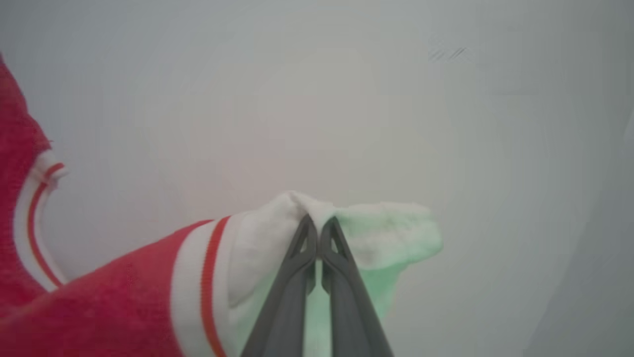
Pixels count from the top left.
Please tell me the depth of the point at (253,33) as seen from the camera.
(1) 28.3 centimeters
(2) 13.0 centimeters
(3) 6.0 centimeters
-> 1
